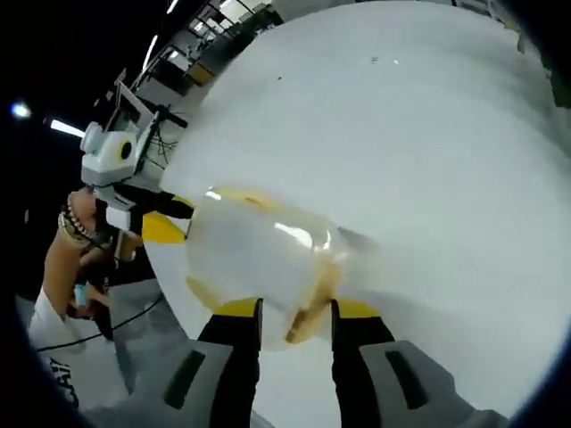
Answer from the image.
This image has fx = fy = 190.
(1) Am I right that pixel (388, 280) is closer to the camera than pixel (347, 113), or not?
Solution: Yes
(2) Give me the range from the camera to pixel (169, 176). Give it in m. A rough figure will do. Tell me briefly.
Solution: 0.56 metres, roughly.
(3) Guess how far pixel (368, 263) is from the lens. Give it in m. A rough figure will do. Tell me briefly.
Solution: Maybe 0.17 metres.
(4) Check if pixel (434, 148) is closer to camera than pixel (262, 92).
Solution: Yes
(5) What's the distance from my viewpoint to pixel (432, 282)? Give it in m. A rough figure will do. Tell me briefly.
Solution: Roughly 0.13 metres.
